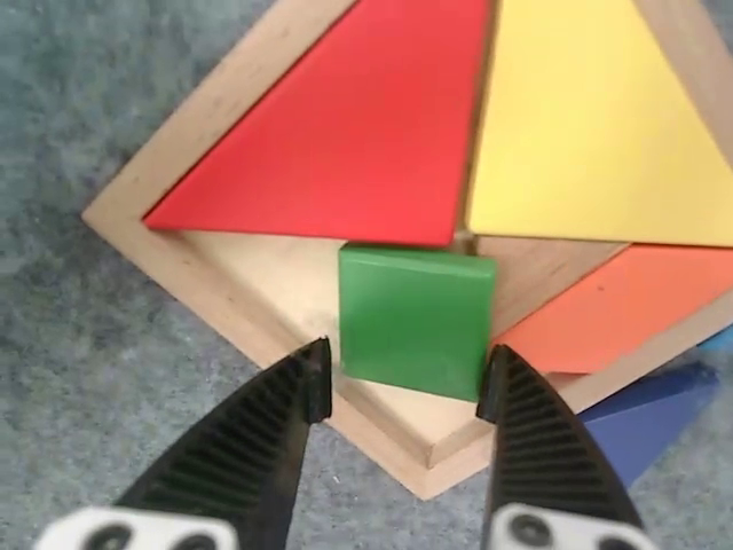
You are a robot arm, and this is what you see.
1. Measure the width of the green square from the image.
3.5 cm
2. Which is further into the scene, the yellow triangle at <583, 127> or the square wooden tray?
the square wooden tray
